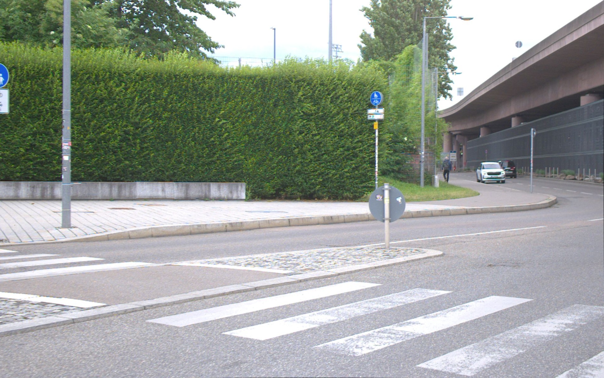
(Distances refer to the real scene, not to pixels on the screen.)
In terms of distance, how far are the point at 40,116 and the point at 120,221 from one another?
312 inches

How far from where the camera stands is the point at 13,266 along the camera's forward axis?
14.7 metres

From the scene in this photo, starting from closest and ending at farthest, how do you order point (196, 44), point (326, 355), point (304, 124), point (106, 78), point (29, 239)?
1. point (326, 355)
2. point (29, 239)
3. point (106, 78)
4. point (304, 124)
5. point (196, 44)

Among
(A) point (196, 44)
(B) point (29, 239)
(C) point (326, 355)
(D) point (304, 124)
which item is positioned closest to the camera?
(C) point (326, 355)

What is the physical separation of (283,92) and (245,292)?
19.1 metres

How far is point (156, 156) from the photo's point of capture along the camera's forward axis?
96.8ft

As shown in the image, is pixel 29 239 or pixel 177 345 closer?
pixel 177 345

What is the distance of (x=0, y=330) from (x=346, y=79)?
23109 mm

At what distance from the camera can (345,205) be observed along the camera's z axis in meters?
29.1

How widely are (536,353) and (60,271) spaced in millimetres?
7389

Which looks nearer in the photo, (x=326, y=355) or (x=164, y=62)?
(x=326, y=355)

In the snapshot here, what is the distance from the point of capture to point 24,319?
31.8ft

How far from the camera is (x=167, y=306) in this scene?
10839 mm

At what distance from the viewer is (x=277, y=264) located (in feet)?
48.6

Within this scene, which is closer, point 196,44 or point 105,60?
point 105,60

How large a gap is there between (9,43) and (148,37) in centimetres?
488

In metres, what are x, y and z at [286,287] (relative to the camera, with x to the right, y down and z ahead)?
(-0.16, 1.20, 12.73)

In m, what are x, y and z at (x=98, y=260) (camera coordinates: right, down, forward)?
(-2.90, 1.07, 15.51)

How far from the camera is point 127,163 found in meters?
29.3

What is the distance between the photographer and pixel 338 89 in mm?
31321

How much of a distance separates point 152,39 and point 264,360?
24.6 metres

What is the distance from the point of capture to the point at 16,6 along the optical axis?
3256cm

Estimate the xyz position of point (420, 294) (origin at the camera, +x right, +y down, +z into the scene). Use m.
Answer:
(1.36, 1.23, 12.17)
